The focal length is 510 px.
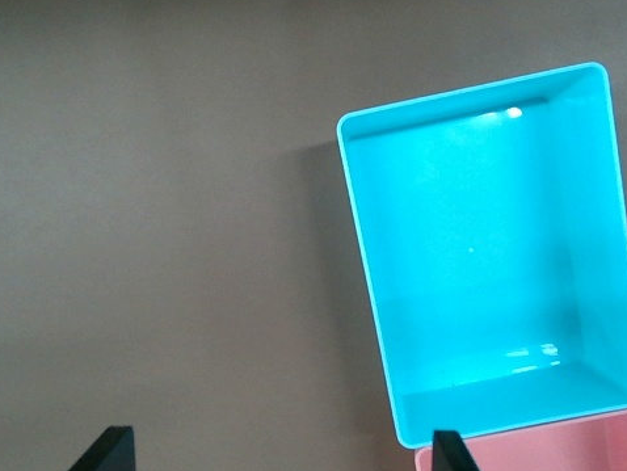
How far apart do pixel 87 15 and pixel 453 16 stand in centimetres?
38.1

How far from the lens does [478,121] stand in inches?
21.22

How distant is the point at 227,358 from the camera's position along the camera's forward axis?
56.6 centimetres

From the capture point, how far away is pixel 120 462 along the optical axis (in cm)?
13.8

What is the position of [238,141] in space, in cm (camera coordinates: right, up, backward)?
(-8.0, 10.0, -54.7)

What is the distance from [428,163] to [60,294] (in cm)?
43.0

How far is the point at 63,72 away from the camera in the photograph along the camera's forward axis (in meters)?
0.55

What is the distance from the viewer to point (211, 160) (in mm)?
549

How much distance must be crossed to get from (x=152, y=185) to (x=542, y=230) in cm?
42.5

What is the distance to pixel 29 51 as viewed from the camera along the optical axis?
0.55 metres

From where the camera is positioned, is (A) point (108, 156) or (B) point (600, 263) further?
(A) point (108, 156)

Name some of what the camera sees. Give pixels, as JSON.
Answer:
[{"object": "blue bin", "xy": [374, 281]}]

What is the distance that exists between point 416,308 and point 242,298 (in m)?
0.19

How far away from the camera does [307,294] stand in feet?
1.83

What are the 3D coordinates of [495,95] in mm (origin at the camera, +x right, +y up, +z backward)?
(169, 130, -472)

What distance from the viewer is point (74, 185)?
556mm

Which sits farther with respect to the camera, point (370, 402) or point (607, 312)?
point (370, 402)
